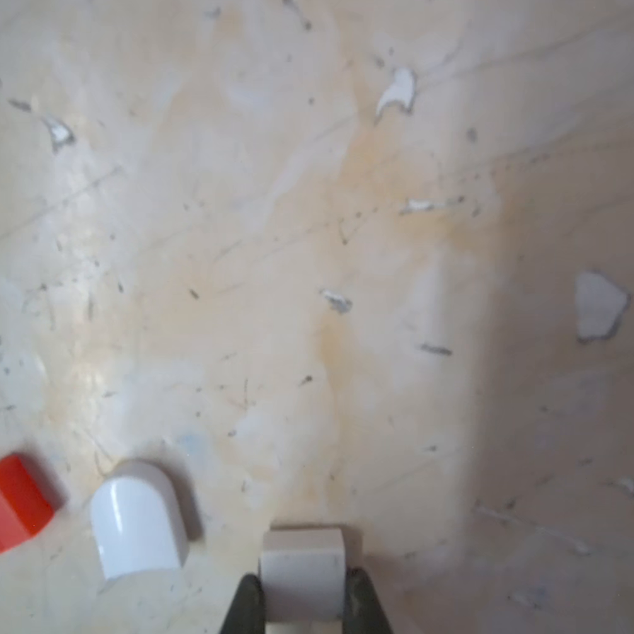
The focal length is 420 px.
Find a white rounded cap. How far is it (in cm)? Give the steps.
Position in the image: (134, 507)
Edges: (121, 464), (148, 569)
Size in the image = √((148 − 121)² + (569 − 464)²) = 108 px
True size ≈ 2.2 cm
Distance = focal length × true size / size in the image = 420 × 2.2 / 108 = 8.6 cm
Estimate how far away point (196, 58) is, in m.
0.075
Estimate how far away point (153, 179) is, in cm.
8.0
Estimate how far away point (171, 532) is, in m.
0.090
